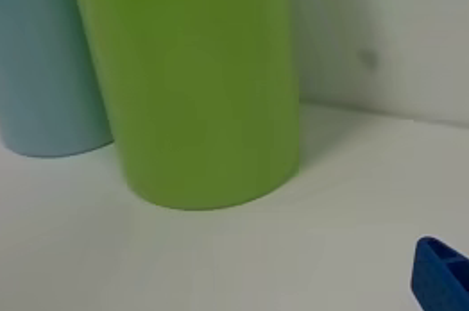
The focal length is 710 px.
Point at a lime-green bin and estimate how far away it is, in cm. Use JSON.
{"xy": [183, 4], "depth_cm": 44.8}
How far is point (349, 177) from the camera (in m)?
0.524
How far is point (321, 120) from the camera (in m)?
0.605
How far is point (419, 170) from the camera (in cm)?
51.5
